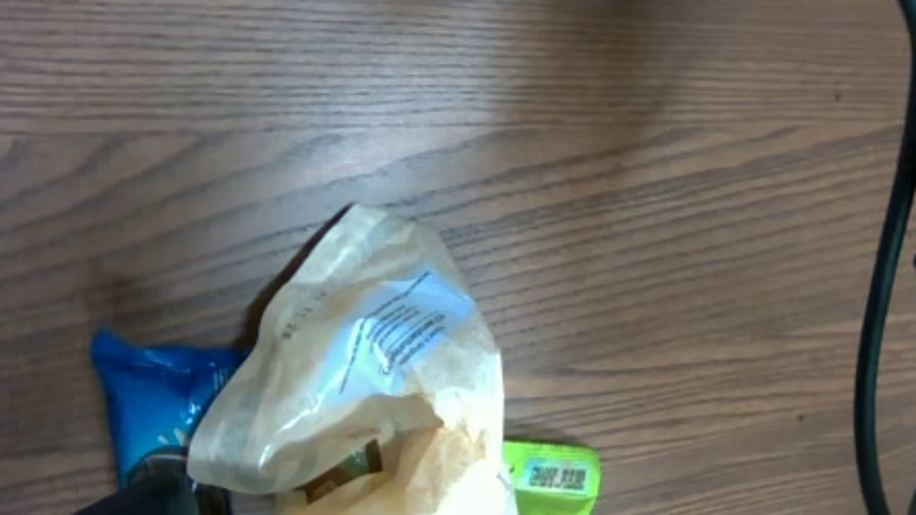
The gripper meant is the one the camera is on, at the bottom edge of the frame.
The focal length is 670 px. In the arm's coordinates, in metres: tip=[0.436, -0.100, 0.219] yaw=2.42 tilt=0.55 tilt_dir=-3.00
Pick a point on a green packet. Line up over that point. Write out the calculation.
Green packet: pixel (553, 468)
Going straight down, the gripper lands at: (374, 346)
Error right in the picture ≈ 0.096 m
Error up in the picture ≈ -0.074 m
Picture right, in the arm's axes = (cos(yaw), sin(yaw)) = (cos(2.42), sin(2.42)) = (-0.751, 0.661)
Picture up, in the arm's axes = (-sin(yaw), cos(yaw)) = (-0.661, -0.751)
Move = error right · picture right + error up · picture up = 0.096 · (-0.751, 0.661) + (-0.074) · (-0.661, -0.751) = (-0.023, 0.119) m
Target = tip + move = (0.436, -0.100) + (-0.023, 0.119) = (0.413, 0.019) m
Length of the move = √((-0.023)² + 0.119²) = 0.121 m
Lined up before moving (within 0.02 m)? 0.121 ≥ 0.02, so no
